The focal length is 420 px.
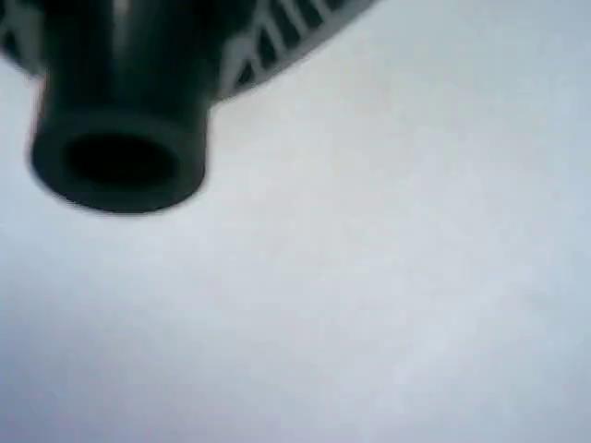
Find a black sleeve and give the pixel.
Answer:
(115, 157)

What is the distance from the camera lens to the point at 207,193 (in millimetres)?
193

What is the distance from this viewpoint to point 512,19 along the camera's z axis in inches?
6.74

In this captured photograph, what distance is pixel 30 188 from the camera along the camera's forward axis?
191 millimetres

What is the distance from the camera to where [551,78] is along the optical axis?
18.0 centimetres

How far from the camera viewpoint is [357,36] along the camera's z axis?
0.563ft
